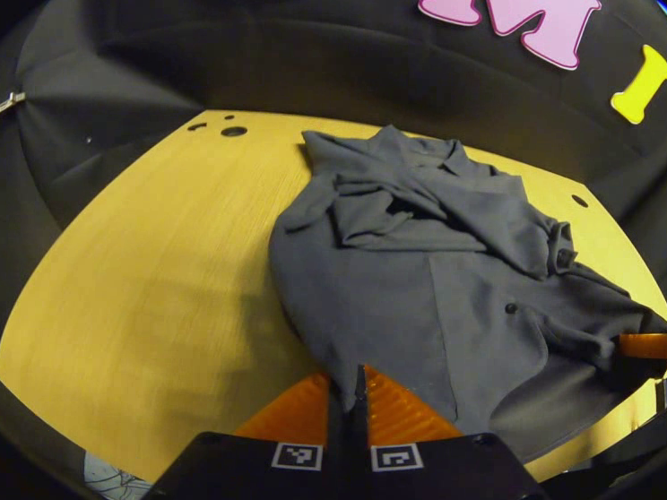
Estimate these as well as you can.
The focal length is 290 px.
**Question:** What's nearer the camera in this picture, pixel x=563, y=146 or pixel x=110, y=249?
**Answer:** Pixel x=110, y=249

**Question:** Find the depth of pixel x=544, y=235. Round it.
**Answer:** 31 cm

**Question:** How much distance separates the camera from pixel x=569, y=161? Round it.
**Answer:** 53 cm

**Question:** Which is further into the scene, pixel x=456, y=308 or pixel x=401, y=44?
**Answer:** Pixel x=401, y=44

